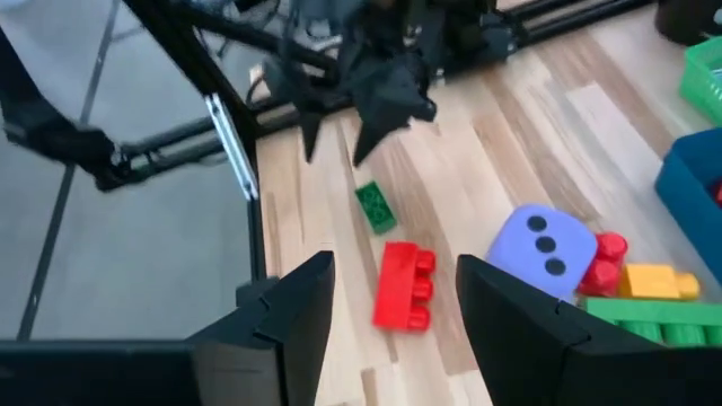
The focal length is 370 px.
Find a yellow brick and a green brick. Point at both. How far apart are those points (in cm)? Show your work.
Yellow brick: pixel (652, 281), depth ≈ 33.7 cm
Green brick: pixel (369, 195), depth ≈ 47.0 cm
Offset across the image ≈ 27.3 cm
Depth offset = 47.0 - 33.7 = 13.3 cm
Distance = sqrt(offset across the image^2 + depth offset^2) = sqrt(27.3^2 + 13.3^2) = 30.4 cm
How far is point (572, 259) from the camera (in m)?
0.320
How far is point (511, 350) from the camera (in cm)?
7.4
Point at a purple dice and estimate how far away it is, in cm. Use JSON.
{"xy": [543, 249], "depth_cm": 32.9}
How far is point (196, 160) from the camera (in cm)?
60.5
